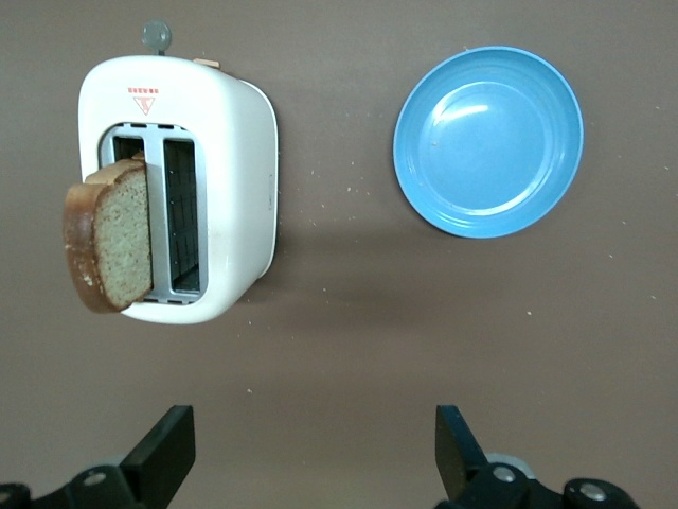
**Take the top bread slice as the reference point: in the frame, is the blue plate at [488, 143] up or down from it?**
up

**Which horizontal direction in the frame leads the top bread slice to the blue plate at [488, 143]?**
right

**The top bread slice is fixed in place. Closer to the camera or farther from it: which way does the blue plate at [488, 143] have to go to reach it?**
closer

